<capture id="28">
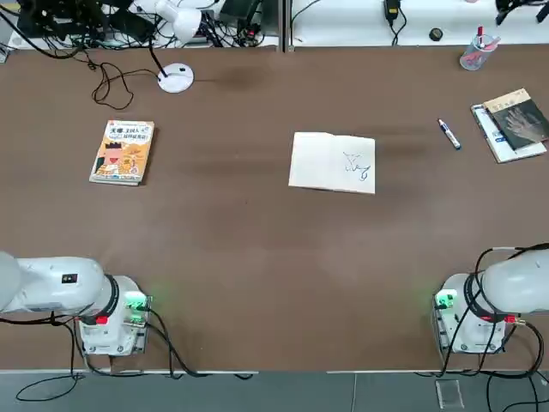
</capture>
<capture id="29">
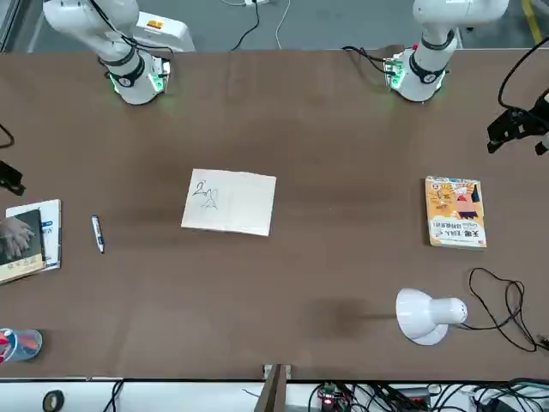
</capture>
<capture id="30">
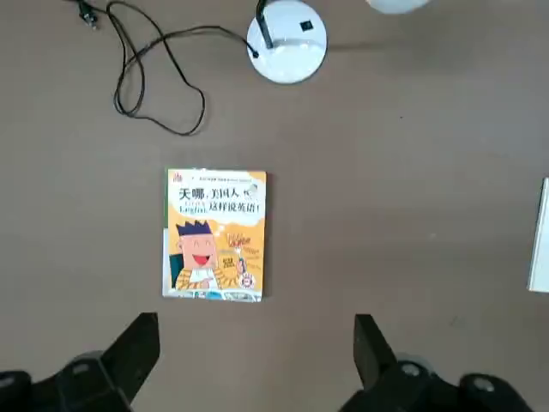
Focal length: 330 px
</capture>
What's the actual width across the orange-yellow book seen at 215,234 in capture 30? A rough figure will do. 7 inches
